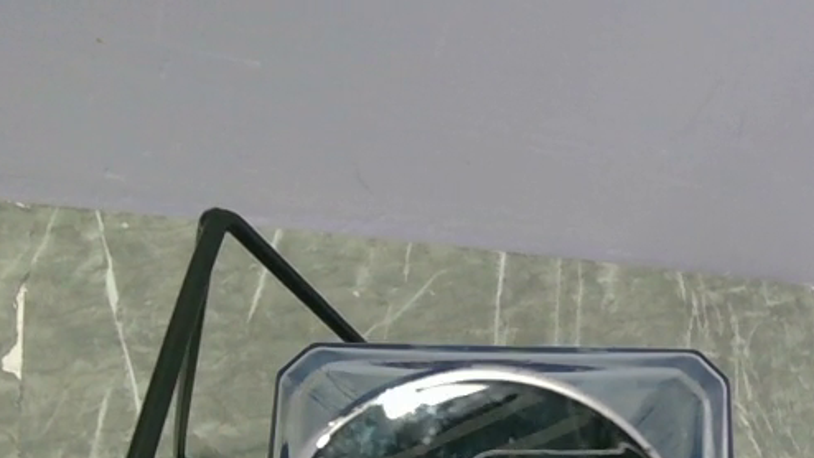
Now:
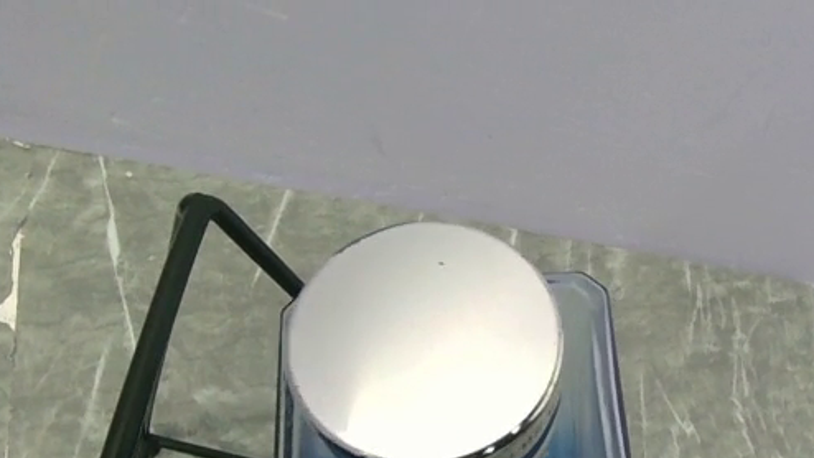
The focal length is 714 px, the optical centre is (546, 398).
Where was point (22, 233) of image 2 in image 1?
[25, 287]
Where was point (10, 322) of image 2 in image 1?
[16, 371]
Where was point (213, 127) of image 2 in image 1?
[201, 175]
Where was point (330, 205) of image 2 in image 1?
[320, 241]
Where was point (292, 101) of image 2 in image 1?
[273, 143]
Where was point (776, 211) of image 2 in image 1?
[763, 214]
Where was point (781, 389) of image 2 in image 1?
[785, 390]
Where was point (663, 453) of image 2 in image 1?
out of view
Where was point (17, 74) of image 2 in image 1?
[14, 140]
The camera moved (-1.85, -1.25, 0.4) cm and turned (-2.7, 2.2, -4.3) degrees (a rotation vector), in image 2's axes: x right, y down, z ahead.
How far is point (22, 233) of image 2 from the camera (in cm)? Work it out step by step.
Match in image 1: (25, 287)
Lens distortion: too large to triangulate
Depth by eye ≈ 32.4 cm
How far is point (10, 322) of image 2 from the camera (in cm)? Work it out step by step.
Match in image 1: (16, 371)
Lens distortion: too large to triangulate
Depth by eye ≈ 30.9 cm
